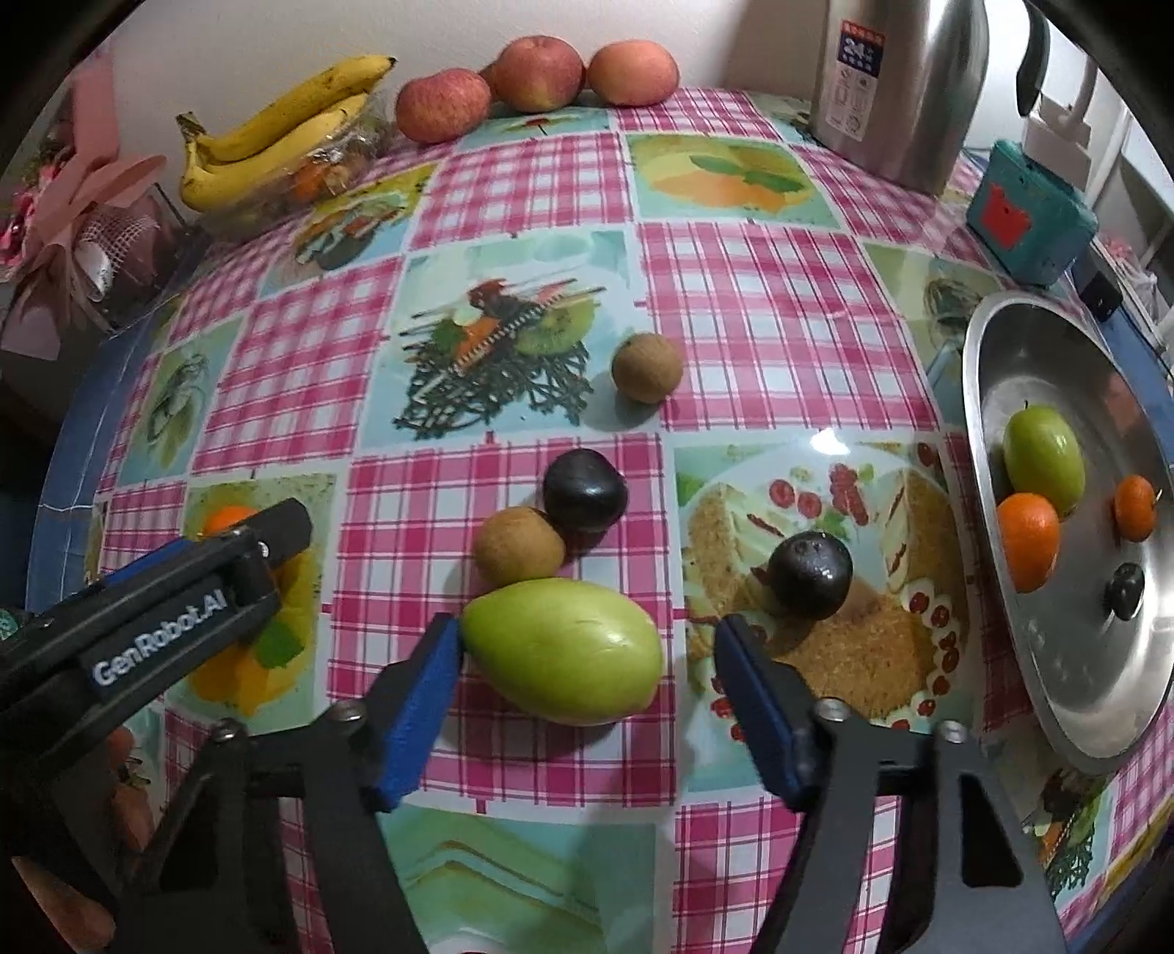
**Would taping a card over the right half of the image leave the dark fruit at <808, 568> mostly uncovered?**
no

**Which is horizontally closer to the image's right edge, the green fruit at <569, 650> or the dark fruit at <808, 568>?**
the dark fruit

